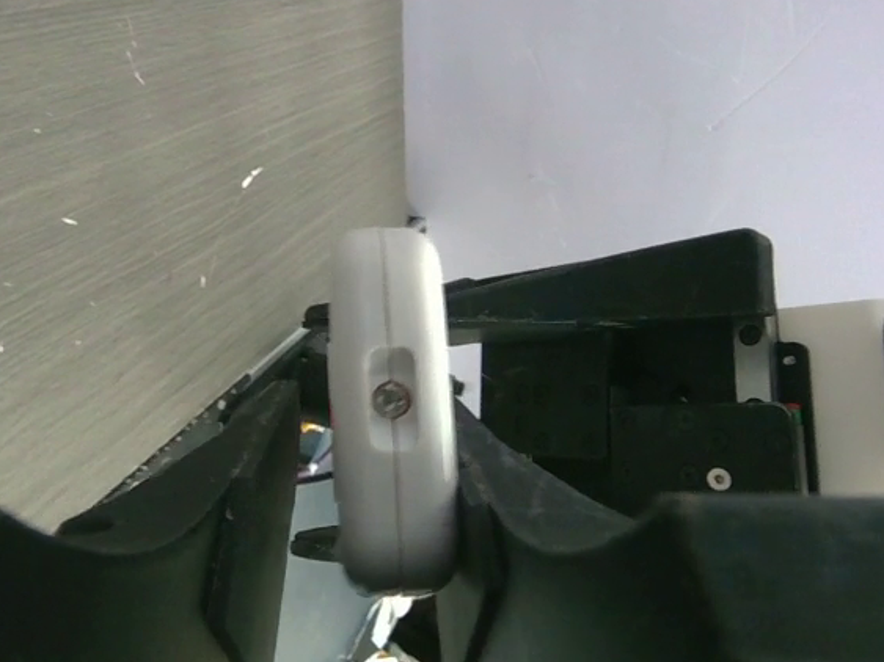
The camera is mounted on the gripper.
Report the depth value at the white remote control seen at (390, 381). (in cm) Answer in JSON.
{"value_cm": 9.9}
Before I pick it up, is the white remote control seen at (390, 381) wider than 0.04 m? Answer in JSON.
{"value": false}
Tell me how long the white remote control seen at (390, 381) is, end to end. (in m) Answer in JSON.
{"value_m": 0.053}
